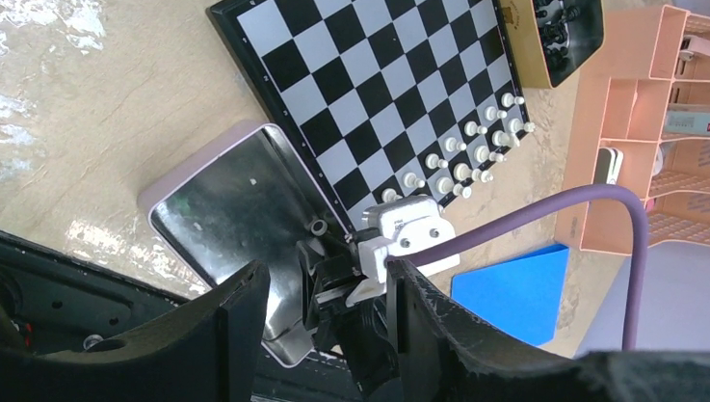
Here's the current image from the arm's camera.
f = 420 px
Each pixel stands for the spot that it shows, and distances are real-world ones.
* **dist pixel column 686, row 163 to pixel column 550, row 304:** 37 centimeters.
* **viewer distance to pixel column 616, row 263:** 77 centimeters.
* **pixel column 498, row 107 distance from viewpoint:** 47 centimeters.
